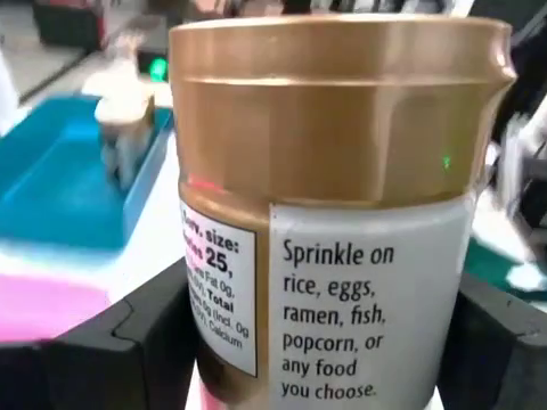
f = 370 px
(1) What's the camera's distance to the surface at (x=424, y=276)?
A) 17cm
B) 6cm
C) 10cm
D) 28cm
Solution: B
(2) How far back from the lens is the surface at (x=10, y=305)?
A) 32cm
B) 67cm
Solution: A
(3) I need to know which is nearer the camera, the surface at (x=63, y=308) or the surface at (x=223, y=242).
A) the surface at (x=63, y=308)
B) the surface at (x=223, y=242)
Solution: B
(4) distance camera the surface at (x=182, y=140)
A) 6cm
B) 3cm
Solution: A
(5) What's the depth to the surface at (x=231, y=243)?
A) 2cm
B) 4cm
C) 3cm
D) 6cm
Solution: D
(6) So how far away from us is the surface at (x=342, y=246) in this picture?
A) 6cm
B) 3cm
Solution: A
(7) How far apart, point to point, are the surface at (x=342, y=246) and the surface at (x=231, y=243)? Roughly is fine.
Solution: 2cm
